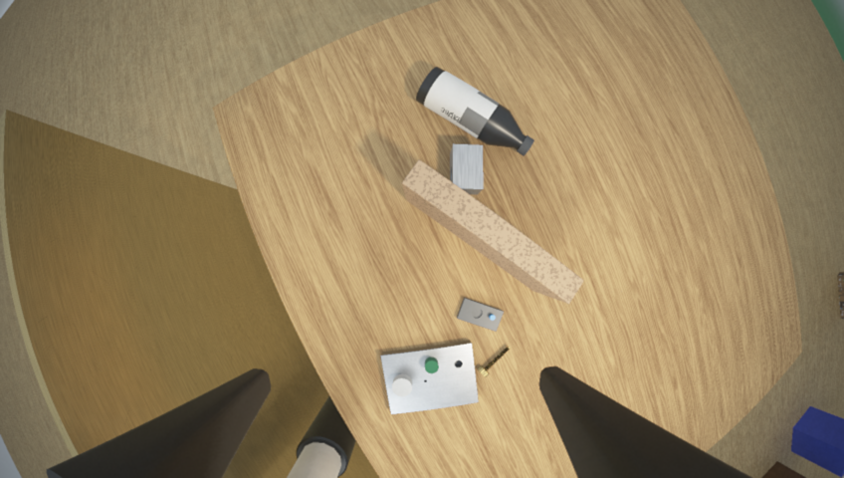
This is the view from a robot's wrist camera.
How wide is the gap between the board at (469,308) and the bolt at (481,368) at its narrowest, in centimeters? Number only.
3.0
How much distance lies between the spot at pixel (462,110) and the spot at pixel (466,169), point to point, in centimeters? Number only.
8.6
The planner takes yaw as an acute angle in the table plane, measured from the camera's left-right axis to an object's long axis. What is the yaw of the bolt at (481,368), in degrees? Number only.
44
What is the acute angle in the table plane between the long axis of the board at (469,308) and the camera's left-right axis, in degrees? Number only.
20
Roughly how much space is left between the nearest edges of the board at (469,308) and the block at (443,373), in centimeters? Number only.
2.6
